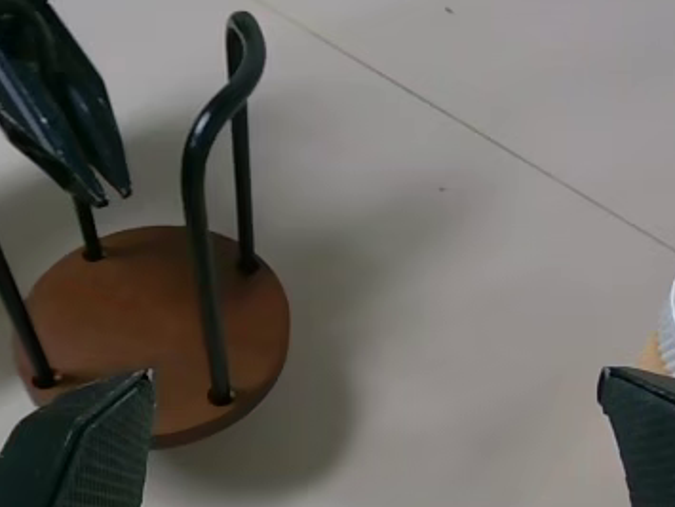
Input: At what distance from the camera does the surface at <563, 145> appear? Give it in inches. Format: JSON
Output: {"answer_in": 17.3}
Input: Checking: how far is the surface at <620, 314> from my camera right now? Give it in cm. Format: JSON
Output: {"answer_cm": 35.8}
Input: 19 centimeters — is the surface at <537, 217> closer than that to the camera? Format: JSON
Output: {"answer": false}
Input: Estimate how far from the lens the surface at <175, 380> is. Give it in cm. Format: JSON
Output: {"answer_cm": 26.7}
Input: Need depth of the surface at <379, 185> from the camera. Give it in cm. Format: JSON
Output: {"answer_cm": 40.8}
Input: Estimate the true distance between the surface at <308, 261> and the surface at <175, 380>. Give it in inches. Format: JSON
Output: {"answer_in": 4.7}
